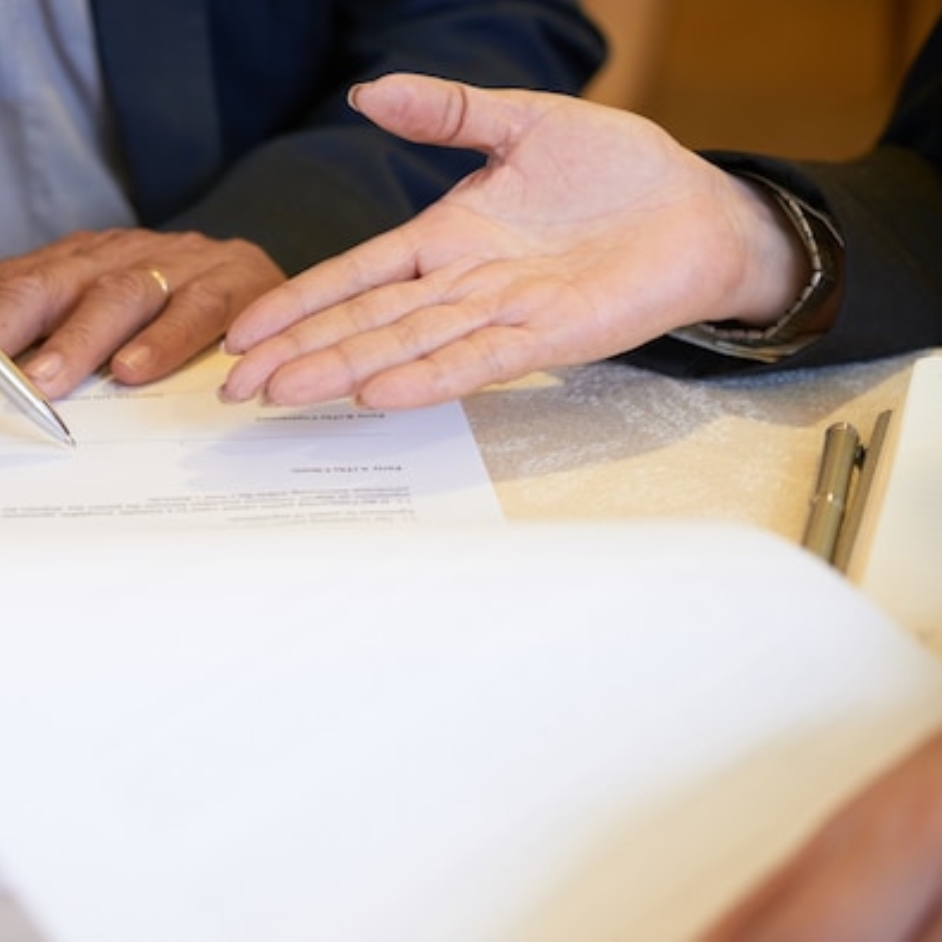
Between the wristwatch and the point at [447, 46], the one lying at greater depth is the point at [447, 46].
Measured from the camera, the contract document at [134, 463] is 67.1 centimeters away.
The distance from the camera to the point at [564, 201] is 71.7 centimeters.
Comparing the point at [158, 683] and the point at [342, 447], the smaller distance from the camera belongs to the point at [158, 683].
